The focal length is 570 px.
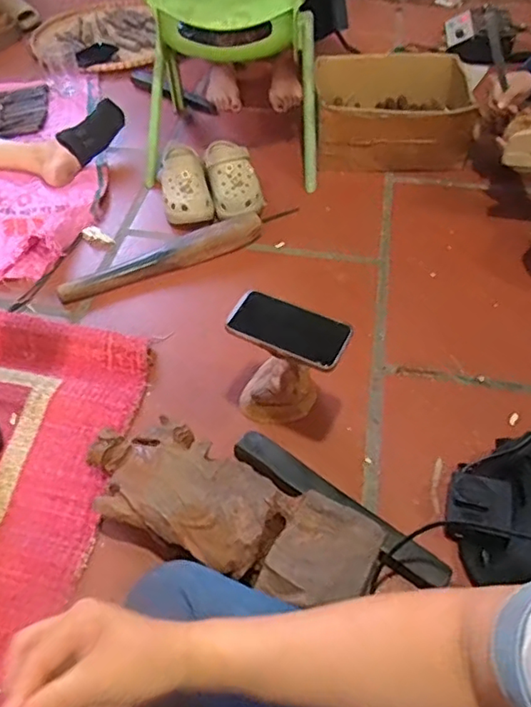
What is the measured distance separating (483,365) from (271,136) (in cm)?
76.2

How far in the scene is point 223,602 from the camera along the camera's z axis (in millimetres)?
585

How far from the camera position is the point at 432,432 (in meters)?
0.84

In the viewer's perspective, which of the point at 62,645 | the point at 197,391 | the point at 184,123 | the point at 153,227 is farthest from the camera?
the point at 184,123

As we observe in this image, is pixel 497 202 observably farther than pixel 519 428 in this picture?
Yes

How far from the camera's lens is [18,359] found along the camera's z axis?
91.0cm

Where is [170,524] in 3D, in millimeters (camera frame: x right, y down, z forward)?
(-111, 197, 669)

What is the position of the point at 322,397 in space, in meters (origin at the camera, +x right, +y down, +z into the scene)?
(0.085, 0.064, 0.877)

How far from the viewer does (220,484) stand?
0.69m

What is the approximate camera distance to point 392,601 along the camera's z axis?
0.40 metres

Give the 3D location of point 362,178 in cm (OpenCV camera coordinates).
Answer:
(19.8, -35.8, 114.4)

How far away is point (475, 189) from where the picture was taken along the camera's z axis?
116.3cm

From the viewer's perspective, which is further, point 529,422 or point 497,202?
point 497,202

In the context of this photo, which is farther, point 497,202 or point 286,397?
point 497,202

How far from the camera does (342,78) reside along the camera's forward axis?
49.94 inches

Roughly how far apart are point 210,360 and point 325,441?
0.742 feet

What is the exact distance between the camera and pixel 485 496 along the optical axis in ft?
2.37

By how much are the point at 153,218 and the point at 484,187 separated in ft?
2.22

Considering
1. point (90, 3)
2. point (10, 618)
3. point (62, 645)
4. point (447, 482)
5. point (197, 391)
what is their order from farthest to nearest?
point (90, 3) → point (197, 391) → point (447, 482) → point (10, 618) → point (62, 645)

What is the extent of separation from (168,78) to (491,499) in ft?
3.66

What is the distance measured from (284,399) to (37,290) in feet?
1.68

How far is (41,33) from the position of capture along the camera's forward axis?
1.64m

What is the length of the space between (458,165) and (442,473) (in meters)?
0.70
